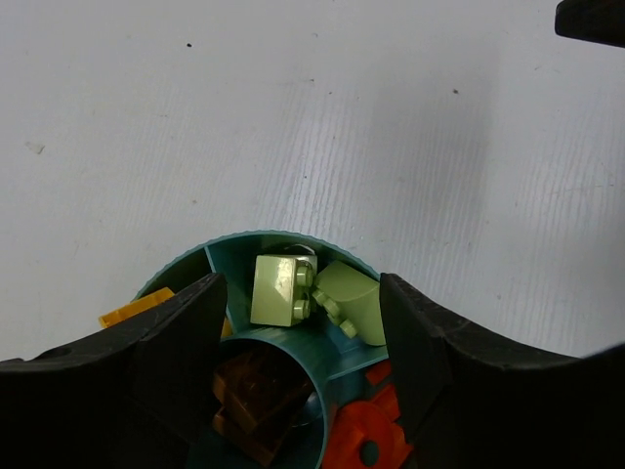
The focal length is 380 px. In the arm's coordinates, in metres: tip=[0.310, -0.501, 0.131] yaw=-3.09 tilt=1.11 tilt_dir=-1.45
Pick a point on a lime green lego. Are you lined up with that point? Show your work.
Lime green lego: at (348, 295)
Going straight down, the gripper lands at: (313, 288)
Offset right in the picture: about 0.017 m
Offset up in the picture: about -0.004 m
Picture right, in the arm's axes = (cos(yaw), sin(yaw)) = (cos(-3.09), sin(-3.09)) = (-0.999, -0.052)
Picture up, in the arm's axes = (-sin(yaw), cos(yaw)) = (0.052, -0.999)
Move = offset right * picture right + offset up * picture up = 0.017 * (-0.999, -0.052) + (-0.004) * (0.052, -0.999) = (-0.017, 0.003) m
Goal = tip + move = (0.310, -0.501) + (-0.017, 0.003) = (0.293, -0.498) m
Distance to move = sqrt((-0.017)^2 + 0.003^2) = 0.017 m
Lined up (within 0.02 m)? 0.017 < 0.02, so yes
